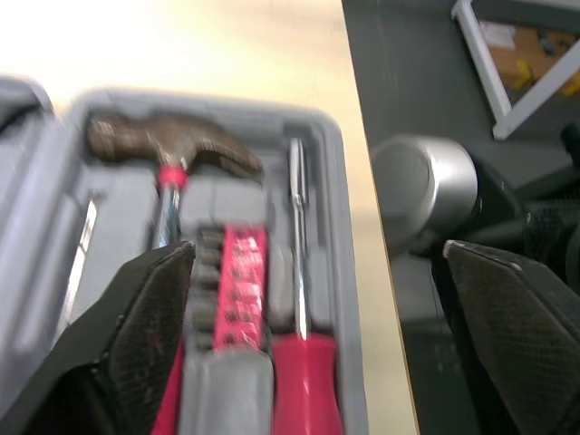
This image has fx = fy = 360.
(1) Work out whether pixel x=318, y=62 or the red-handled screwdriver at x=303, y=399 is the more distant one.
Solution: Pixel x=318, y=62
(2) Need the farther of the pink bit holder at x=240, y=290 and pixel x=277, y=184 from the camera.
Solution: Pixel x=277, y=184
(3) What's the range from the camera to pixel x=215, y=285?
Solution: Roughly 13.5 centimeters
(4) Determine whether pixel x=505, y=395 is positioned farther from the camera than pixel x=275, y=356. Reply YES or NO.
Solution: NO
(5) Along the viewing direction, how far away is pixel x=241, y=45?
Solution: Roughly 21.6 centimeters
